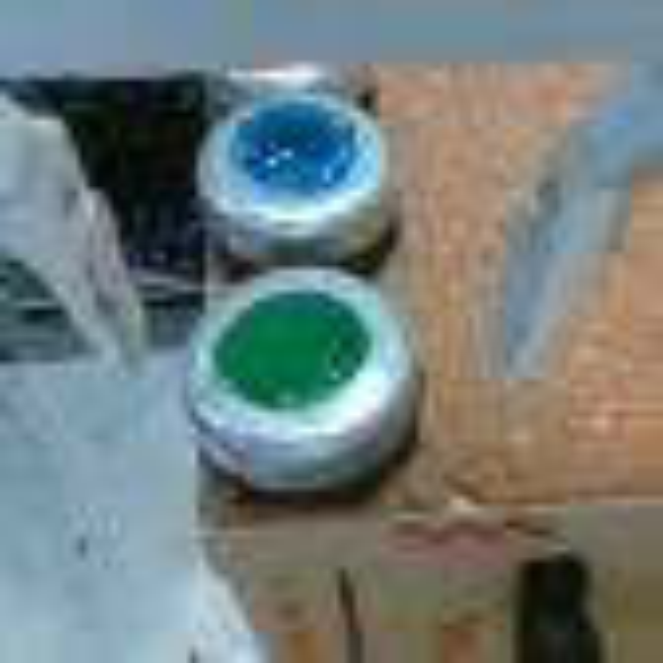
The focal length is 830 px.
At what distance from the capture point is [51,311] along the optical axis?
188.8 centimetres

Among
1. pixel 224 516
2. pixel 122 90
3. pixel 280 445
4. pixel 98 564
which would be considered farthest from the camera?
pixel 122 90

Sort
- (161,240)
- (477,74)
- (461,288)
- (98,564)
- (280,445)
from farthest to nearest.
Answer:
(161,240), (98,564), (477,74), (461,288), (280,445)

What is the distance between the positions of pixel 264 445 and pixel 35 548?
1.815ft

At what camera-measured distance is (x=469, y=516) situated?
24.7 cm

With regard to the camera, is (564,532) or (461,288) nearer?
(564,532)

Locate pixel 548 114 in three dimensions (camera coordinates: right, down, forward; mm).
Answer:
(86, -90, 345)

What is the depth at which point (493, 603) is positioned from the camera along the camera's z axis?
312mm

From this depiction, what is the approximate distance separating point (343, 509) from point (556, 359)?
86mm

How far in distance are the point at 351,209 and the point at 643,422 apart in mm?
113

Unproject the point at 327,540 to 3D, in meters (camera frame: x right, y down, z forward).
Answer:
(-0.004, 0.064, 0.256)

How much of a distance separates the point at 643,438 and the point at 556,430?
0.083 feet

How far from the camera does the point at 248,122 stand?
0.930ft

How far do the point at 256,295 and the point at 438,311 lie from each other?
7.0cm

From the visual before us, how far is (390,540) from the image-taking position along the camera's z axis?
25.8 cm

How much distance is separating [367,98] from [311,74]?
0.104 ft

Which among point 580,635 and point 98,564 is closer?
point 580,635

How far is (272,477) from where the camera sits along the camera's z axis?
0.761 feet

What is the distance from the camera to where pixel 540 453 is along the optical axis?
9.94 inches

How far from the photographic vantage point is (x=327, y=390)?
0.752ft

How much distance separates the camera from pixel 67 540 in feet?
2.320

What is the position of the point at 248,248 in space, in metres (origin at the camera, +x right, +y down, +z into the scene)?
(-0.031, -0.028, 0.279)

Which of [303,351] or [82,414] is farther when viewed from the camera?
[82,414]
